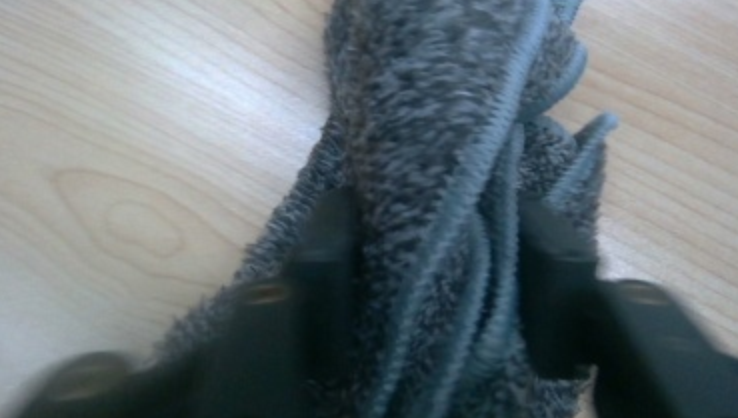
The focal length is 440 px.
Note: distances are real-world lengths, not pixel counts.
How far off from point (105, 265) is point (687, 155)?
188mm

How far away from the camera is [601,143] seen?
130mm

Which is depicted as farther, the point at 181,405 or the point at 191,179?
the point at 191,179

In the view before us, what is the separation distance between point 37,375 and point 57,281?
2.5 cm

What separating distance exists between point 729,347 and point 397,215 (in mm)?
124

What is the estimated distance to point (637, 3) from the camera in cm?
15.8

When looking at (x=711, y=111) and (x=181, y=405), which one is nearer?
(x=181, y=405)

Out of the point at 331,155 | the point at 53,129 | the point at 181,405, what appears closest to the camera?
the point at 181,405

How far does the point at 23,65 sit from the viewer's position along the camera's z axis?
0.468 feet

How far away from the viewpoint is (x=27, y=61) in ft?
0.469

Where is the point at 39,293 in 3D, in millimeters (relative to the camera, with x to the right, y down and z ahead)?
(-92, 23, 126)

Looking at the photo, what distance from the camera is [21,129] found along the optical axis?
0.137 metres

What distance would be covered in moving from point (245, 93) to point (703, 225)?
15.6 centimetres

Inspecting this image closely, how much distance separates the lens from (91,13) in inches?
5.83

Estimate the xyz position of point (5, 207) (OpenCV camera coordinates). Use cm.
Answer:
(-10.7, -0.1, 13.1)

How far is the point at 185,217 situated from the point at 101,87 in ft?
0.174

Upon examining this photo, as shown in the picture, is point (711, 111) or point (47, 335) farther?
point (711, 111)

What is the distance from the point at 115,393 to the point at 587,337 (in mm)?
69

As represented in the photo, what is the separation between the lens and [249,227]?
13.0 centimetres

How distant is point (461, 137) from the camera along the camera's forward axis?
8.0 centimetres

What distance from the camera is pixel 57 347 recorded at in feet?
0.401

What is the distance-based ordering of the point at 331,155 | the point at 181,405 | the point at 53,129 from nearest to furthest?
the point at 181,405
the point at 331,155
the point at 53,129

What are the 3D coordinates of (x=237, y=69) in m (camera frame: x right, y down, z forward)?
(-0.044, -0.047, 0.145)
